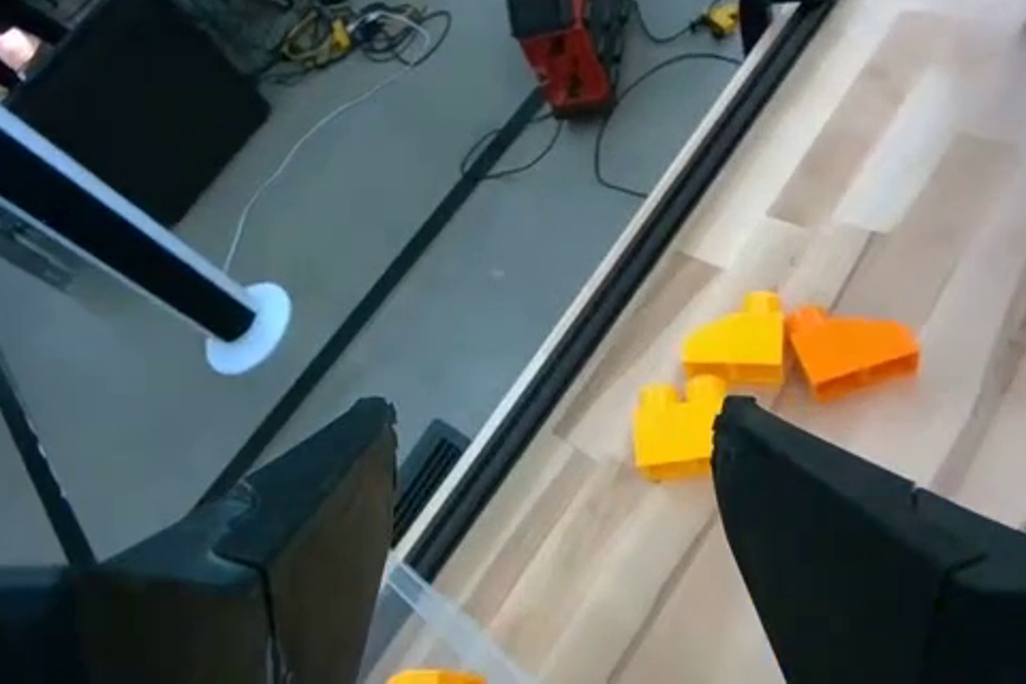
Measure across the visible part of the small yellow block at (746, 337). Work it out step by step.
True span ≈ 6.0 cm
Edges: (687, 337), (783, 337)
Span in pixels = 783 - 687 = 96 px
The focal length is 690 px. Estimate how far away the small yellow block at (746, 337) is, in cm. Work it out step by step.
Depth = focal length × true span / span in pixels = 690 × 6.0 / 96 = 43.1 cm
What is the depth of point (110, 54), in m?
2.129
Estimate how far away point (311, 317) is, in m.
1.954
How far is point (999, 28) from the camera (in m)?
0.517
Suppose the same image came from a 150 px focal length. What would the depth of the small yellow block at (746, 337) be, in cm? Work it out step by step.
Depth = focal length × true span / span in pixels = 150 × 6.0 / 96 = 9.4 cm
